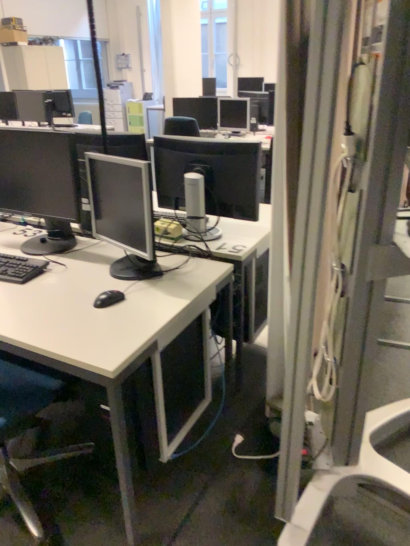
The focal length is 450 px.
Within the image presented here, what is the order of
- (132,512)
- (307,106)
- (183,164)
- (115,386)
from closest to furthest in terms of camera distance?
1. (307,106)
2. (115,386)
3. (132,512)
4. (183,164)

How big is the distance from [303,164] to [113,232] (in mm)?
995

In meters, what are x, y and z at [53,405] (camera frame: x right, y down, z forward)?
(-0.55, 0.51, 1.66)

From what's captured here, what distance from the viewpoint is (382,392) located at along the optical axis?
211 centimetres

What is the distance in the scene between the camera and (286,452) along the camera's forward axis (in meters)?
1.23

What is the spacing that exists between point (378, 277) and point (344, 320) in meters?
0.16

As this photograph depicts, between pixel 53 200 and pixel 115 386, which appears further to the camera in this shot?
pixel 53 200

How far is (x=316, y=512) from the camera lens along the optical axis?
1412mm

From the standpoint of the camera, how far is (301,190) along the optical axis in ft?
3.21

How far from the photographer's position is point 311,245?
0.99m

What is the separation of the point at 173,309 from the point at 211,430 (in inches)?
30.0

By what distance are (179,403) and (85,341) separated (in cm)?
55

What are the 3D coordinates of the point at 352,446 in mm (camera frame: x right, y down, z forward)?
(476, 575, 1454)

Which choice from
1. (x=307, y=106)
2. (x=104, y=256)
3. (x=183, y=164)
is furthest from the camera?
(x=183, y=164)

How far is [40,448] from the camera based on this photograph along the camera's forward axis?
72.8 inches

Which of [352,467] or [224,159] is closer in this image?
[352,467]

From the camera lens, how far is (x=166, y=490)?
1.71m

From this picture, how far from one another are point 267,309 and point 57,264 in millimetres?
897

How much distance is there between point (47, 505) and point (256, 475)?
793 millimetres

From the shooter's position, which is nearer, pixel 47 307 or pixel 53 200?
pixel 47 307

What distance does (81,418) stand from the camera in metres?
2.08

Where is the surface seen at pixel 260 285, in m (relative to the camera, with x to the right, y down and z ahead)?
(0.28, 0.09, 2.27)

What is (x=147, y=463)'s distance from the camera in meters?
1.71
